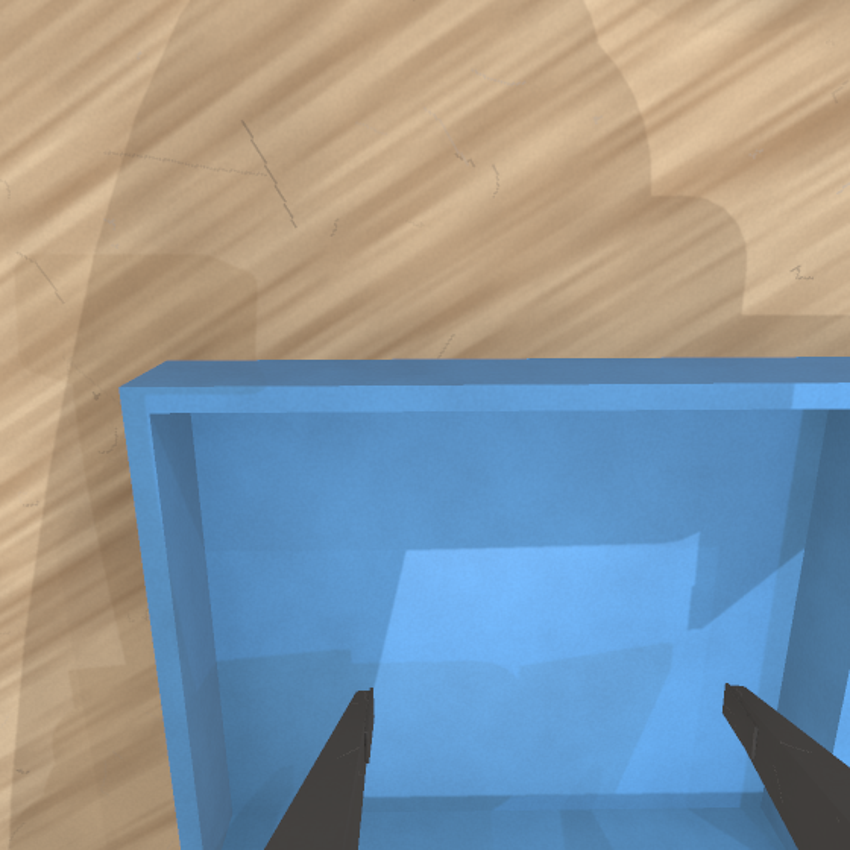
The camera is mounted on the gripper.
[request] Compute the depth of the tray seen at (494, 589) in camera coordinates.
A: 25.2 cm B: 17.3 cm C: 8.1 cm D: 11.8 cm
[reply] B: 17.3 cm
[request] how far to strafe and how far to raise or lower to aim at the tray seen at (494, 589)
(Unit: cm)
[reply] left: 1.1 cm, up: 1.6 cm
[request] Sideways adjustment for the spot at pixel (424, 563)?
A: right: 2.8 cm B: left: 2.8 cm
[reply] B: left: 2.8 cm
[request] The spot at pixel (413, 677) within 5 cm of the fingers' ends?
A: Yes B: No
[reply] A: Yes
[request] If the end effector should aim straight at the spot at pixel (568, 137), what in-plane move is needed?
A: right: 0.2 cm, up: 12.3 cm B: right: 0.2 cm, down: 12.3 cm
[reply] A: right: 0.2 cm, up: 12.3 cm
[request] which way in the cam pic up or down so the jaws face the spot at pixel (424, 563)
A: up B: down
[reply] A: up
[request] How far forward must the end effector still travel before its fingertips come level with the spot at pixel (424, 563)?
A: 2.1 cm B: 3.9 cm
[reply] A: 2.1 cm
